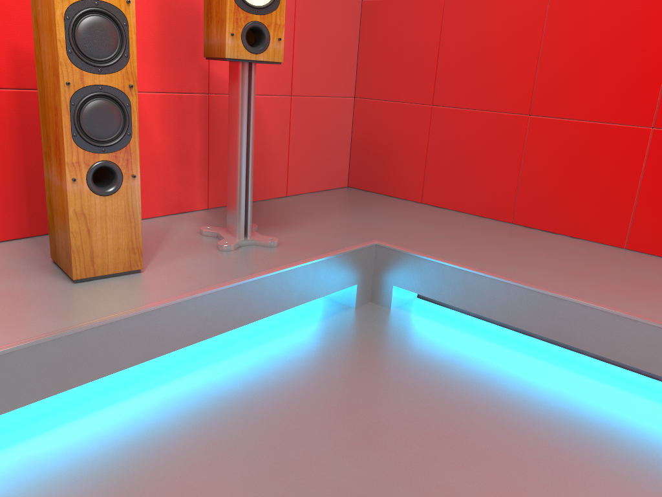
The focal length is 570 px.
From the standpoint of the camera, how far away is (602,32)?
2312mm

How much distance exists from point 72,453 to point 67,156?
0.75 m

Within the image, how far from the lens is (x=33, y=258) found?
71.1 inches

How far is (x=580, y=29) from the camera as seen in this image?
7.75 ft

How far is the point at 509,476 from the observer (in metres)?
1.34

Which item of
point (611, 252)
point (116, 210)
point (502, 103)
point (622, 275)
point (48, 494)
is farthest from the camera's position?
point (502, 103)

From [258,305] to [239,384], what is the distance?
0.27 m

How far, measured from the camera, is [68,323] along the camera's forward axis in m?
1.38

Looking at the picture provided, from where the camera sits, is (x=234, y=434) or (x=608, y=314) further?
(x=608, y=314)

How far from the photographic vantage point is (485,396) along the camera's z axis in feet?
5.50

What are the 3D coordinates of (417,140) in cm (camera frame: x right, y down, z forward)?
(45, -55, 295)

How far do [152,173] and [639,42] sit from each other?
1986mm

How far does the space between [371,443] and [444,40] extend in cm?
205

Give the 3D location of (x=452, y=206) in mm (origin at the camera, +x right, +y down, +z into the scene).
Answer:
(615, -214, 2893)

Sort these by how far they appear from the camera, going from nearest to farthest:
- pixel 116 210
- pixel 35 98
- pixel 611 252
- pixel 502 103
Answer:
pixel 116 210 → pixel 35 98 → pixel 611 252 → pixel 502 103

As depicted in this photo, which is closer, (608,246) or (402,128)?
(608,246)

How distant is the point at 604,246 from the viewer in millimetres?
2418

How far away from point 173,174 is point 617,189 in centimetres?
185

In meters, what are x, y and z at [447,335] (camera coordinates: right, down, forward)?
(0.42, 0.31, 2.06)

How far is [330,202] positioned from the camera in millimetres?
2876

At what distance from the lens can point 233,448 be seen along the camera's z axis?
1370 millimetres

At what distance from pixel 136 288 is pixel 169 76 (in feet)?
3.35

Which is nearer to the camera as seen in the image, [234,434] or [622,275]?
[234,434]
